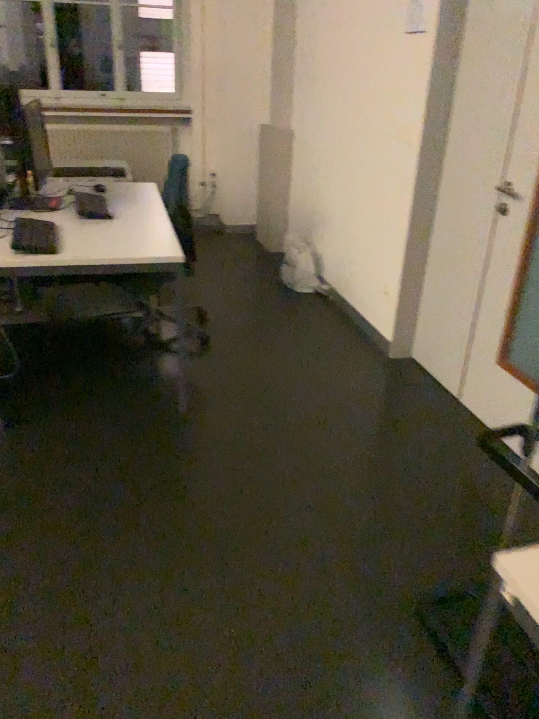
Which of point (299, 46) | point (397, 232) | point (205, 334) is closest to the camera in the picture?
point (397, 232)

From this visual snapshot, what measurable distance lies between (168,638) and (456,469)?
1.31 metres

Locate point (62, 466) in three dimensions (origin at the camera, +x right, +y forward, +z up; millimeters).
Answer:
(-787, 2314, -408)

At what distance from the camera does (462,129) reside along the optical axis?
8.73 ft

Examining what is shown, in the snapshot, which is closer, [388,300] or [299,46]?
[388,300]

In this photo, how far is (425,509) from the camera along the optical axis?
2176 millimetres

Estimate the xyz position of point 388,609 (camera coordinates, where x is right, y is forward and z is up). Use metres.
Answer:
(0.35, 1.77, -0.72)

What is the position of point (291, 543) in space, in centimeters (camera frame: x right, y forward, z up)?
(7, 199, -60)

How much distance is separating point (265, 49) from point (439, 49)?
2.65 metres

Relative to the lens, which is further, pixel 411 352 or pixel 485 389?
pixel 411 352

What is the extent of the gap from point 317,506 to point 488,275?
124 centimetres

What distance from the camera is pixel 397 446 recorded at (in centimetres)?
254

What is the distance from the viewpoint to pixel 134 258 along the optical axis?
245cm

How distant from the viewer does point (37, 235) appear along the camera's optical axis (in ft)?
8.22

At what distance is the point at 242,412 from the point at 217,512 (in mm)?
680

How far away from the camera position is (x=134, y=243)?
8.40 feet

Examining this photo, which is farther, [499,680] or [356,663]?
[356,663]

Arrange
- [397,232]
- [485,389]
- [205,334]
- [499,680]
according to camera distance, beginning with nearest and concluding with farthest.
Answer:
[499,680], [485,389], [397,232], [205,334]

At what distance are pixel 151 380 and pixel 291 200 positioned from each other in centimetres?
233

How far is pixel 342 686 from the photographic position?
5.08 ft

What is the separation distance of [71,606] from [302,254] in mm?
3145

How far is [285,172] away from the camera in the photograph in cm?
476

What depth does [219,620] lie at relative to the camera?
1709 millimetres
